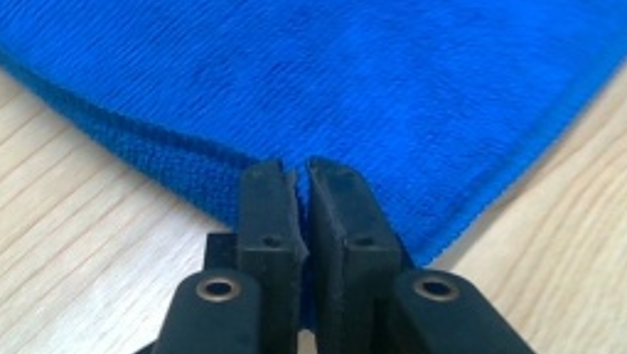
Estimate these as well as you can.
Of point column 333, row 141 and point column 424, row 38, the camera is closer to point column 333, row 141.
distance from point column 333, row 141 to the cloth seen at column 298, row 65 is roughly 1.0 in
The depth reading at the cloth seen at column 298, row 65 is 5.3 in.
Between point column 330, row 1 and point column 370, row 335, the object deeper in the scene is point column 330, row 1.
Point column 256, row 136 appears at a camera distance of 4.7 in.
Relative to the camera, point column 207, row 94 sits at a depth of 5.0 in.
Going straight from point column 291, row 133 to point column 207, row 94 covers 0.9 in.
